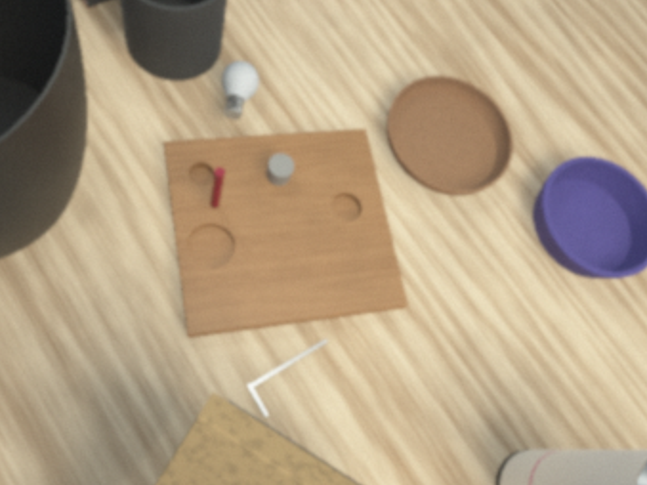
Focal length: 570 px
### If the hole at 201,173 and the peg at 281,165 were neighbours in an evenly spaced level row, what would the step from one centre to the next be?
2.2 in

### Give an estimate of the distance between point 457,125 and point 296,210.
6.5 in

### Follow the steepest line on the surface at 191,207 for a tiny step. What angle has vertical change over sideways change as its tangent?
0°

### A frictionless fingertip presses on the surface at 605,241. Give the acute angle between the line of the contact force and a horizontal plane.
90°

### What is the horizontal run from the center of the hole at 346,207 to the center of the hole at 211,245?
4.1 in

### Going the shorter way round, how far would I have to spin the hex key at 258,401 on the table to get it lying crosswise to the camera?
33°

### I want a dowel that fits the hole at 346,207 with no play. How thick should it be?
0.9 in

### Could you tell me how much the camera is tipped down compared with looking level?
65°

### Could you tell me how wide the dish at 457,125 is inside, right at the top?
4.0 in

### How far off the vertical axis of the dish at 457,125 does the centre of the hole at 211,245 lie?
8.4 in

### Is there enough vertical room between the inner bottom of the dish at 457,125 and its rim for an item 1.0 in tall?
no

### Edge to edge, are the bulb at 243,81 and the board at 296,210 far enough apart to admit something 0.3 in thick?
yes

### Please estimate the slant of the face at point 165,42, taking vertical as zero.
0°

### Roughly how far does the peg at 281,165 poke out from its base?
0.6 in

